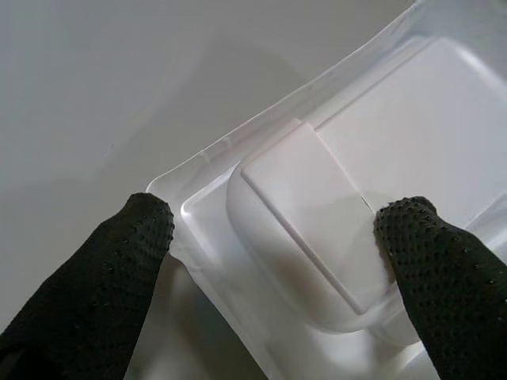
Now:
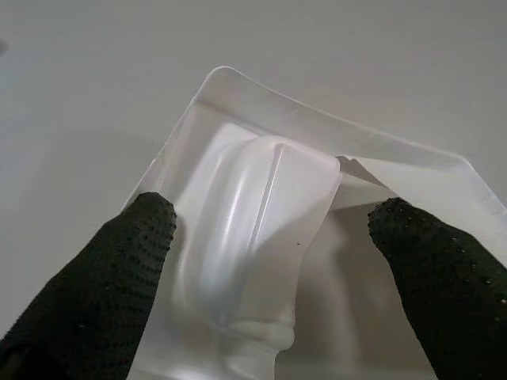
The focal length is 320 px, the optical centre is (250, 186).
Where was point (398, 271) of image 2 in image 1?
on the gripper
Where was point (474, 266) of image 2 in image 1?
on the gripper
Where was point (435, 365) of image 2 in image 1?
on the gripper
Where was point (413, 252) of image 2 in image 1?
on the gripper
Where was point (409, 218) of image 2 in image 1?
on the gripper
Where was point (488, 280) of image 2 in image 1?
on the gripper
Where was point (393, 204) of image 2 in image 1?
on the gripper
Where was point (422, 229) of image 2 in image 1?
on the gripper
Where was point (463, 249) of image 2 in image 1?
on the gripper
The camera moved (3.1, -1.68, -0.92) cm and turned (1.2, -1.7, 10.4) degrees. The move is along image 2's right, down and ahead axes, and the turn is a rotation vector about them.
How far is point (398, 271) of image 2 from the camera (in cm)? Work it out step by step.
Match in image 1: it moves with the camera, so can't triangulate
Depth by eye ≈ 8.4 cm
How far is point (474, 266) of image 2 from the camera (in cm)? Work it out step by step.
Match in image 1: it moves with the camera, so can't triangulate
Depth by eye ≈ 6.3 cm
